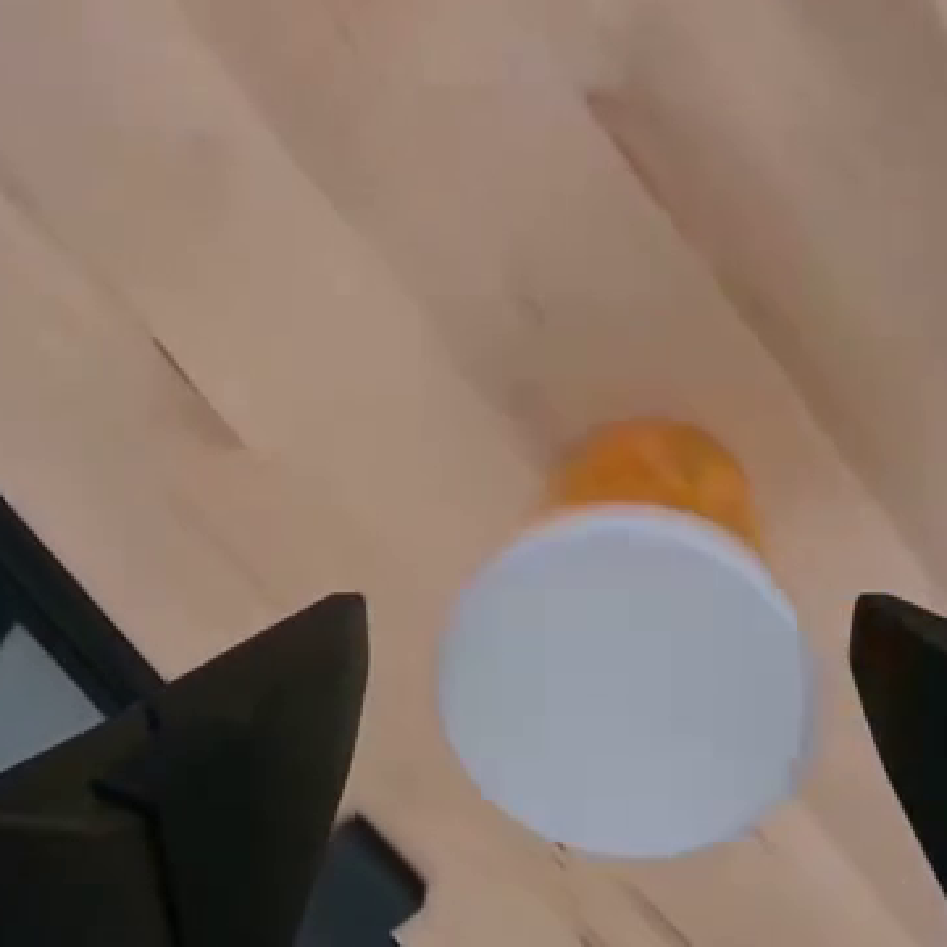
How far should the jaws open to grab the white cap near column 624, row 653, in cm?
~4.3 cm.
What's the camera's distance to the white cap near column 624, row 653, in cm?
~9.7 cm.
